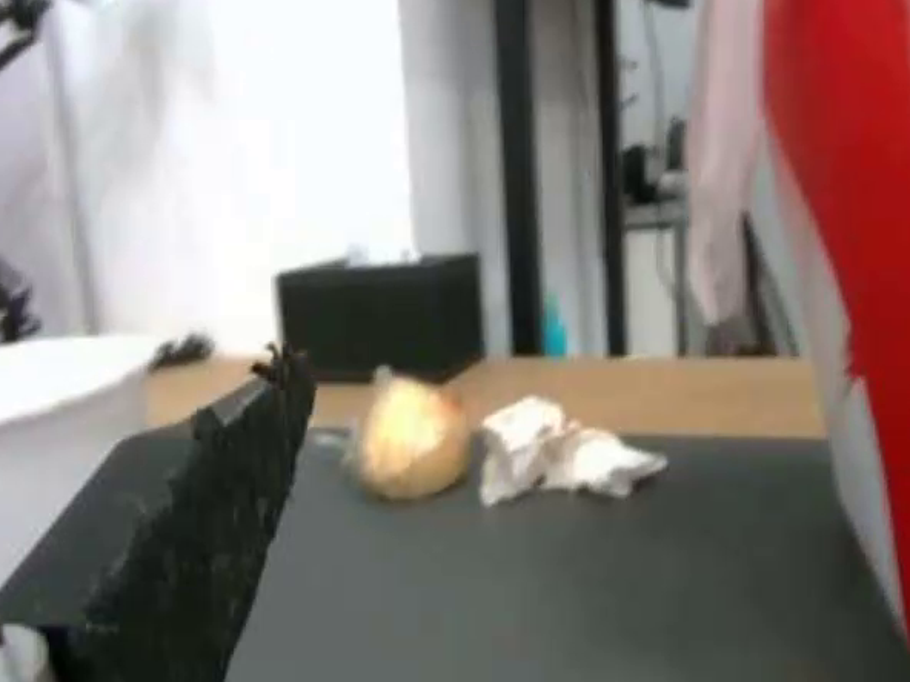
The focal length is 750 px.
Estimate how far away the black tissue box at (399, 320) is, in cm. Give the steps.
Real size: about 22.1 cm
Edges: (282, 326), (480, 317)
Apparent size = sqrt((480 - 282)^2 + (326 - 317)^2) = 198 px
Depth = focal length * real size / apparent size = 750 * 22.1 / 198 = 83.7 cm
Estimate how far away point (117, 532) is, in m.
0.081
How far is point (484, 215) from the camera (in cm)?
110.7
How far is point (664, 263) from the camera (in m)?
2.040
